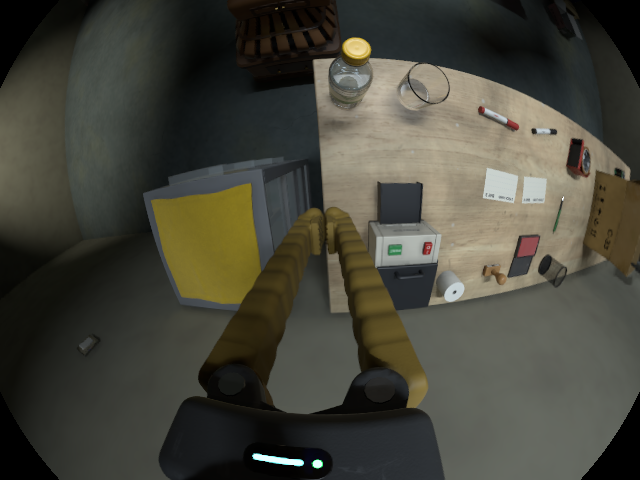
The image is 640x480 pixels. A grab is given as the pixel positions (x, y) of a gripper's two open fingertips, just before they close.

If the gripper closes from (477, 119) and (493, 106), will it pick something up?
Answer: Yes

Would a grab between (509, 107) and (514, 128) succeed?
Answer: No

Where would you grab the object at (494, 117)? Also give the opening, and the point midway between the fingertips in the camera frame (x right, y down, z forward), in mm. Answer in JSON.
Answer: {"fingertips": [[495, 108], [500, 129]], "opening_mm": 54, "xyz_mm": [427, -290, 325]}

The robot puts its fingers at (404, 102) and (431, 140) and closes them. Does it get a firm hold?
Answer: No

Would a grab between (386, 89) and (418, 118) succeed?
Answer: No

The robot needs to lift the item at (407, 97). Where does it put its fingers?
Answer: [[395, 77], [424, 112]]

